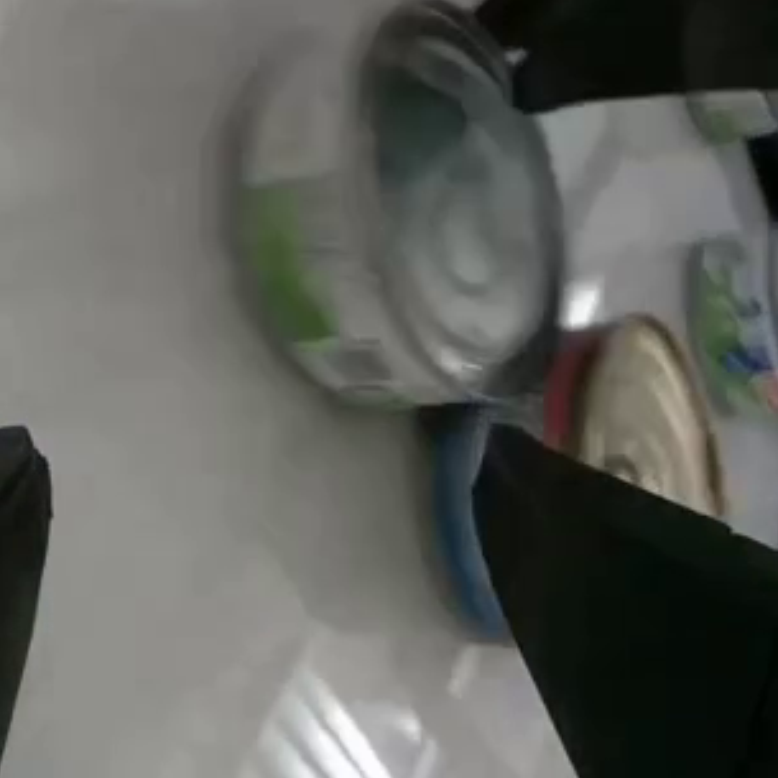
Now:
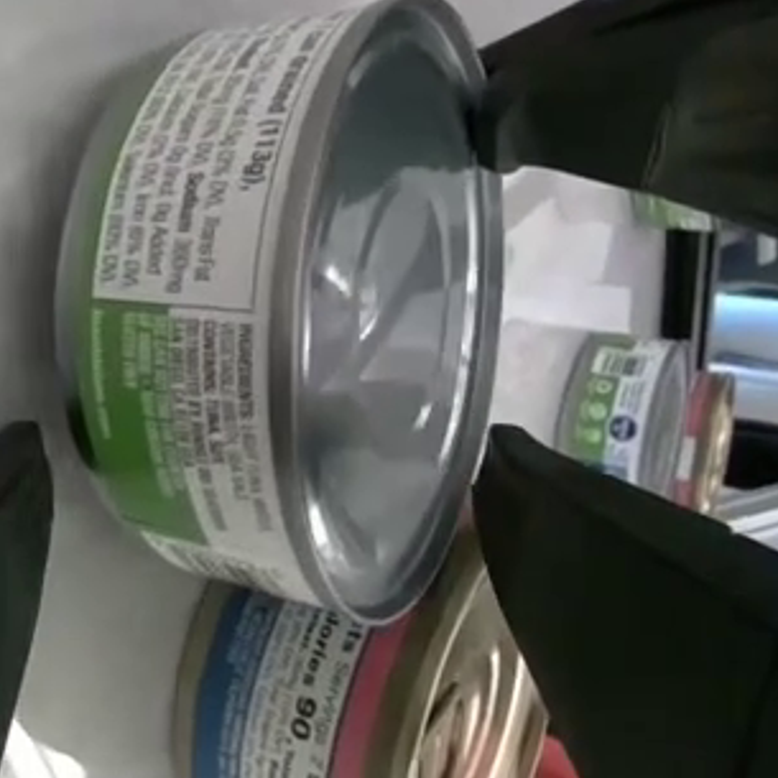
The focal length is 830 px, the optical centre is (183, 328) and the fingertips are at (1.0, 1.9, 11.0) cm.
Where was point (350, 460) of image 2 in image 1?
[457, 309]
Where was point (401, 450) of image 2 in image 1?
[505, 289]
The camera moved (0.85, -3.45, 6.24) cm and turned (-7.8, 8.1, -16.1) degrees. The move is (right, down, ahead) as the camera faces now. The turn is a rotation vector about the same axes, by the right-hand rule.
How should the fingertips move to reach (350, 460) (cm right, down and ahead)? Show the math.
Same point in image 1: (457, 309)
Lens distortion: small
Without the rotation = (457, 309) rotated by (7.8, -8.1, 16.1) degrees = (345, 258)
Disparity in y = 258 − 460 = -202 px
Pixels from centre = 258 − 328 = -70 px
Depth = (focal length × move down − pixels from centre × move ahead) ÷ disparity = (830 × (-3.45) − (-70) × 6.24) ÷ (-202) = (-2863.5 − (-436.8)) ÷ (-202) = -2426.7 ÷ (-202) = 12.0 cm
Right of the camera = (x − centre x) × depth ÷ focal length = (350 − 183) × 12.0 ÷ 830 = 2.4 cm
Down from the camera = (y − centre y) × depth ÷ focal length = (460 − 328) × 12.0 ÷ 830 = 1.9 cm
Offset = (right, down, depth) − fingertips = (2.4, 1.9, 12.0) − (1.0, 1.9, 11.0) = (1.4, 0.0, 1.0) cm
If I closed now, would that point be between the fingertips? maybe
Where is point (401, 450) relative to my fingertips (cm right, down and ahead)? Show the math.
Same point in image 1: (505, 289)
Lens distortion: small
Without the rotation = (505, 289) rotated by (7.8, -8.1, 16.1) degrees = (393, 252)
Disparity in y = 252 − 450 = -198 px
Pixels from centre = 252 − 328 = -76 px
Depth = (focal length × move down − pixels from centre × move ahead) ÷ disparity = (830 × (-3.45) − (-76) × 6.24) ÷ (-198) = (-2863.5 − (-474.24)) ÷ (-198) = -2389.26 ÷ (-198) = 12.1 cm
Right of the camera = (x − centre x) × depth ÷ focal length = (401 − 183) × 12.1 ÷ 830 = 3.2 cm
Down from the camera = (y − centre y) × depth ÷ focal length = (450 − 328) × 12.1 ÷ 830 = 1.8 cm
Offset = (right, down, depth) − fingertips = (3.2, 1.8, 12.1) − (1.0, 1.9, 11.0) = (2.2, -0.1, 1.1) cm
If I closed now, would that point be between the fingertips? maybe
